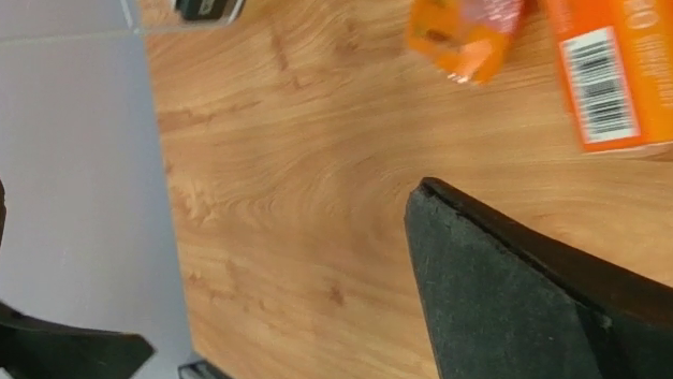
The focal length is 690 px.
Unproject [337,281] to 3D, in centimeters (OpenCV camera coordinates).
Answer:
(-0.2, 5.9, 46.7)

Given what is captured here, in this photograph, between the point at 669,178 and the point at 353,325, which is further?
the point at 353,325

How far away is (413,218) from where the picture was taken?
0.502 ft

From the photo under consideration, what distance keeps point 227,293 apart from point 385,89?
33.9cm

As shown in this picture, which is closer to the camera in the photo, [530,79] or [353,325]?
[530,79]

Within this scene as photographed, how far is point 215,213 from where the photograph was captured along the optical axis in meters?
0.64

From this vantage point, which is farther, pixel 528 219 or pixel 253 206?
pixel 253 206

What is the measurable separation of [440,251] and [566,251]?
0.094 feet

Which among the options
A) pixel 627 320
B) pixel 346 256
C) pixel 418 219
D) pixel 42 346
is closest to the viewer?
pixel 627 320

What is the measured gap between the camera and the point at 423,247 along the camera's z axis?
0.15 m

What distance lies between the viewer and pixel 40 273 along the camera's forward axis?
755 mm

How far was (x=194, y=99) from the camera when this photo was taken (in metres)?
0.64

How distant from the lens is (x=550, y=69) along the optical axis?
0.29 metres

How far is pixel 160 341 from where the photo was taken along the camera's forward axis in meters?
0.83

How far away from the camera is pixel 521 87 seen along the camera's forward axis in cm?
30.1

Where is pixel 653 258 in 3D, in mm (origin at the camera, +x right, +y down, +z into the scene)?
(107, 23, 268)

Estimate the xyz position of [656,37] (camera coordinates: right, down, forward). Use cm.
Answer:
(9.2, -4.5, 21.9)

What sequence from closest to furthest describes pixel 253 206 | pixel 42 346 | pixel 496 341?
pixel 496 341
pixel 42 346
pixel 253 206

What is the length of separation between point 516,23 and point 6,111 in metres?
0.62

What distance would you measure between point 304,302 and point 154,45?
0.35m

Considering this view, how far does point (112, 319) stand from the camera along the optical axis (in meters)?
0.80

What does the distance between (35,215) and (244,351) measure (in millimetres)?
299

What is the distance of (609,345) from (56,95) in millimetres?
764
